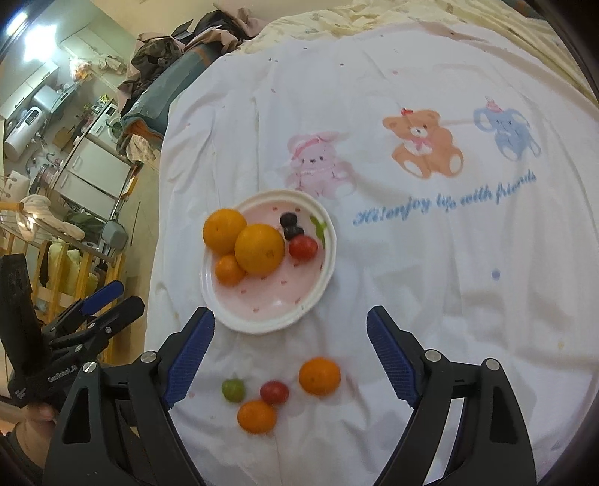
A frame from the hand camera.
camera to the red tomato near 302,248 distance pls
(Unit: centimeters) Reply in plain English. In camera coordinates, the red tomato near 302,248 has a depth of 26.8 centimeters.
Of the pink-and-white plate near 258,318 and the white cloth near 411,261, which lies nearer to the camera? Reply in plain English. From the camera's viewpoint, the closer of the pink-and-white plate near 258,318 and the white cloth near 411,261 is the white cloth.
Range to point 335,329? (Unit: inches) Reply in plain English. The camera sees point 335,329 at a depth of 9.3 inches.
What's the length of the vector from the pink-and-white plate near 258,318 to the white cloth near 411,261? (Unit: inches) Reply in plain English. As the crow flies, the pink-and-white plate near 258,318 to the white cloth near 411,261 is 7.4 inches.
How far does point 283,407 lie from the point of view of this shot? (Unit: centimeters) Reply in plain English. Along the camera's viewing axis, point 283,407 is 22.1 centimeters out.
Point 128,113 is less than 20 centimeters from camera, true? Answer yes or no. No.
